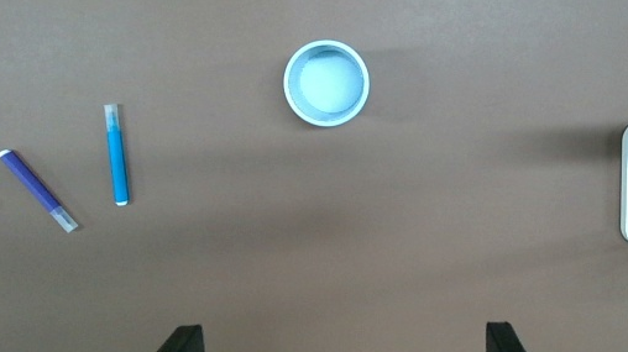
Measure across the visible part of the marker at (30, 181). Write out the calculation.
Physical size ≈ 13.1 cm
Edges: (3, 151), (73, 229)
Size in pixels = √((73 - 3)² + (229 - 151)²) = 105 px
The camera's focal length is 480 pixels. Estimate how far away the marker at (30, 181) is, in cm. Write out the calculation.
Depth = focal length × physical size / size in pixels = 480 × 13.1 / 105 = 59.9 cm
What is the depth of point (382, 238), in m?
0.635
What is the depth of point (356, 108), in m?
0.508
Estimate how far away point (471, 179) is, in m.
0.619
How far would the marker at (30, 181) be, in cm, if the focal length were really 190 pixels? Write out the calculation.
Depth = focal length × physical size / size in pixels = 190 × 13.1 / 105 = 23.7 cm
